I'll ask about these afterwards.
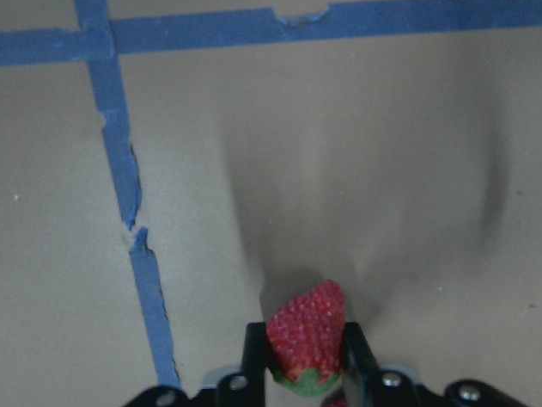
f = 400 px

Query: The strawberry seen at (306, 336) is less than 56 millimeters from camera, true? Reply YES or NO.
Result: NO
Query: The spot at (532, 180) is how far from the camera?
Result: About 139 millimeters.
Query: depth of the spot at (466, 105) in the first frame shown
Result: Estimated at 129 millimeters.
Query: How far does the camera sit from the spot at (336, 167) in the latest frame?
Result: About 137 millimeters from the camera.
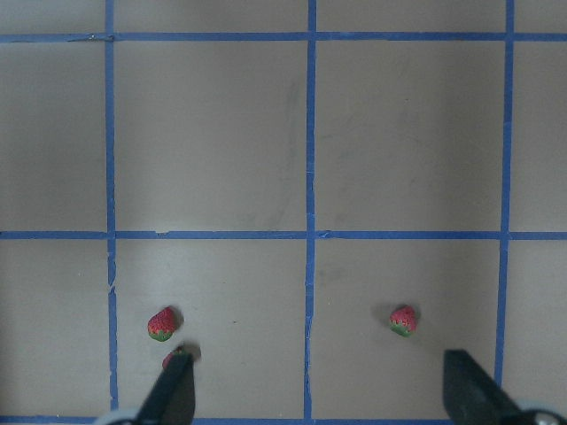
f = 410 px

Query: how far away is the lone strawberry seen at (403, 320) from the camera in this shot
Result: Its depth is about 476 millimeters.
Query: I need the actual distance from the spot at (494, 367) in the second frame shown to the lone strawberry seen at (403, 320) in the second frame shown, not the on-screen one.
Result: Best guess: 141 millimeters.
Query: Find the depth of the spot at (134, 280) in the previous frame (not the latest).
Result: The depth is 154 millimeters.
